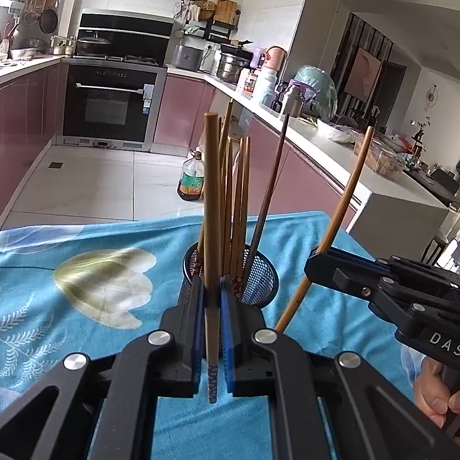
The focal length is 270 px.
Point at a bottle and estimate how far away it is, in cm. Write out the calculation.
Position in the image: (191, 183)
Endpoints: (188, 200), (196, 150)
Span in the image = sqrt((196 - 188)^2 + (200 - 150)^2) = 51 px
True span: about 34.6 cm
Distance from the camera = focal length * true span / span in the image = 270 * 34.6 / 51 = 183.2 cm
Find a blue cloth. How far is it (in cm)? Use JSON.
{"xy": [56, 301], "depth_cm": 25.6}
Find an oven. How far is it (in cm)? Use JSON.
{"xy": [112, 101], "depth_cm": 205.0}
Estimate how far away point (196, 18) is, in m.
2.169
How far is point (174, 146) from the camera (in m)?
2.449
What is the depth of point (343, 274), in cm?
13.6
